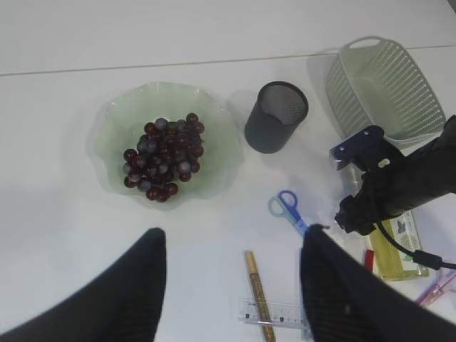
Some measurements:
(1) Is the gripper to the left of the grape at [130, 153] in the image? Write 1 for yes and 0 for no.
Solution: 0
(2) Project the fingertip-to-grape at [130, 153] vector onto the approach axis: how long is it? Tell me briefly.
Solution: Close to 35.6 centimeters.
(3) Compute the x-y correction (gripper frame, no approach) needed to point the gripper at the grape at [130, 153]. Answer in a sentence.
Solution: Move 14.1 centimeters to the left and 9.5 centimeters down.
